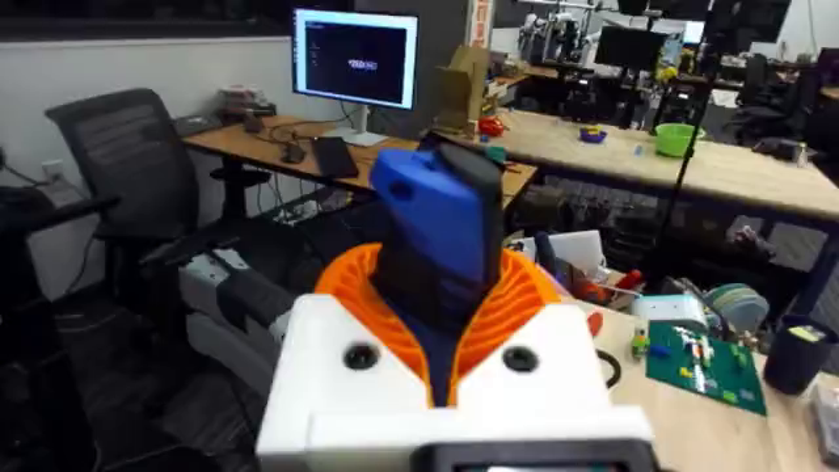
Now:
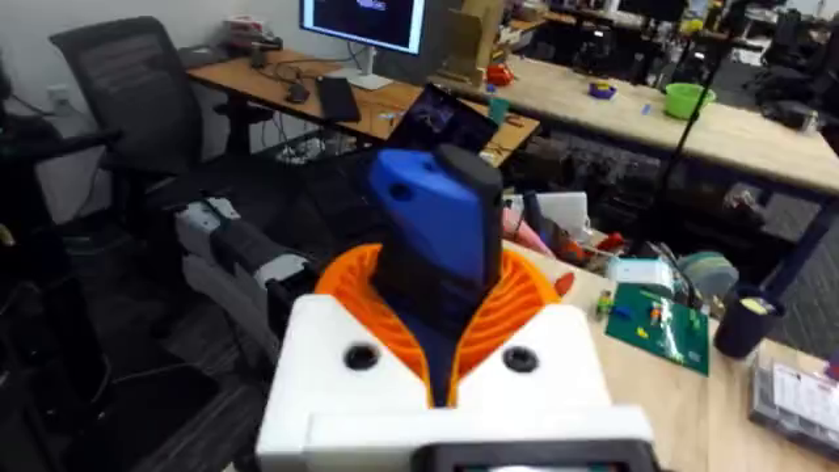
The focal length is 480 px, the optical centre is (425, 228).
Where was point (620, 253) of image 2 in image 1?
[642, 291]
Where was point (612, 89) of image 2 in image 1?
[603, 133]
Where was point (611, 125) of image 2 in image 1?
[607, 166]
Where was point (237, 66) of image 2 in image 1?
[232, 131]
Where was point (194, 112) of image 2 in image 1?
[190, 179]
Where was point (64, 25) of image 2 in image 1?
[61, 101]
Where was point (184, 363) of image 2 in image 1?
[181, 443]
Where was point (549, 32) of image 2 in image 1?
[532, 87]
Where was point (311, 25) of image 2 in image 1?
[304, 88]
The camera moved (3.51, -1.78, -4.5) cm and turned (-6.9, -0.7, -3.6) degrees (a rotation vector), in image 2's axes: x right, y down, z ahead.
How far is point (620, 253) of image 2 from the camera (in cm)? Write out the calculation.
In image 1: (642, 291)
Lens distortion: small
Corrected for the turn = (642, 291) rotated by (6.9, 0.7, 3.6) degrees = (644, 247)
Shift in x = 644 - 620 = 24 px
Pixels from centre = 644 - 425 = 219 px
Depth = (focal length × move right - pixels from centre × move ahead) / shift = (480 × 3.51 - 219 × (-4.5)) / 24 = (1684.8 - (-985.5)) / 24 = 2670.3 / 24 = 111.3 cm
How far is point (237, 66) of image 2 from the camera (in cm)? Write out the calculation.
In image 1: (232, 131)
Lens distortion: small
Corrected for the turn = (232, 131) rotated by (6.9, 0.7, 3.6) degrees = (241, 57)
Shift in y = 57 - 66 = -9 px, too small to triangulate
Estimated depth ≈ 203.6 cm
